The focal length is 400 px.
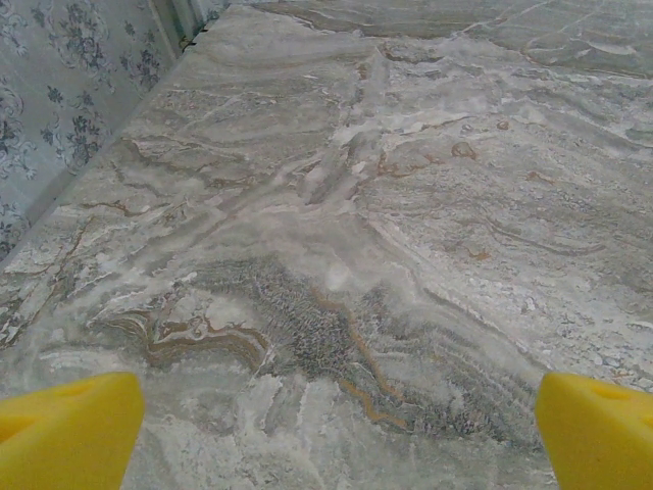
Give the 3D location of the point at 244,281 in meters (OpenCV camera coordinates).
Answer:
(-0.041, 0.017, 0.191)

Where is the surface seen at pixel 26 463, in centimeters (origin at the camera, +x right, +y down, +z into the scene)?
(-4.8, 3.4, 6.2)

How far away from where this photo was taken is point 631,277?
16.8 centimetres

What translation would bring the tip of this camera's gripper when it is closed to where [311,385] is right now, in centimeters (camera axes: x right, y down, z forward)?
(-0.9, 1.9, 6.3)

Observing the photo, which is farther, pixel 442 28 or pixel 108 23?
pixel 108 23

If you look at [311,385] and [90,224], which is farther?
[90,224]

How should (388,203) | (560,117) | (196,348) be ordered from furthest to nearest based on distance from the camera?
1. (560,117)
2. (388,203)
3. (196,348)

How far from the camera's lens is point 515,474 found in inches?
5.09

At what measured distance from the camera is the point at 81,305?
19.3 centimetres

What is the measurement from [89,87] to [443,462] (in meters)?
0.386

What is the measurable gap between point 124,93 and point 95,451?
0.387 metres

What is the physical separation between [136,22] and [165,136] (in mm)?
195

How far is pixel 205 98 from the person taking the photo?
0.302 metres

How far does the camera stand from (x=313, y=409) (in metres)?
0.150

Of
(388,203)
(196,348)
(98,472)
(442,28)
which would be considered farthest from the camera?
(442,28)

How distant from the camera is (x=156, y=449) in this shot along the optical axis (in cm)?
14.7

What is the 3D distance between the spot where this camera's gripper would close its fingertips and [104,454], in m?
0.050

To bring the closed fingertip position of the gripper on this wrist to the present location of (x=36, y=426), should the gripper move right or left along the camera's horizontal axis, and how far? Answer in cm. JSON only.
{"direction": "left", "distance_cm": 5.2}

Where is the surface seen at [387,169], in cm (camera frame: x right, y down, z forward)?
(3.2, -4.3, 22.8)

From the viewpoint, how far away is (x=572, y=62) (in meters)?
0.274

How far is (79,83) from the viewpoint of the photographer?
0.332 m

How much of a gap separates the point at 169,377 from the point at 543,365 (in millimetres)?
148

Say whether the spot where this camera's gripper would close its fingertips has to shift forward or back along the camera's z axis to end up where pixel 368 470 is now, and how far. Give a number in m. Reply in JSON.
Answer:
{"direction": "forward", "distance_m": 0.042}

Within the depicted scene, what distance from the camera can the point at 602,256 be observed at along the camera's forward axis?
0.578ft

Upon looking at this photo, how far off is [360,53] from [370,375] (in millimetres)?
260

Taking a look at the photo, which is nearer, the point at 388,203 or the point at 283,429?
the point at 283,429

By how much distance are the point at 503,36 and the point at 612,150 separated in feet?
0.475
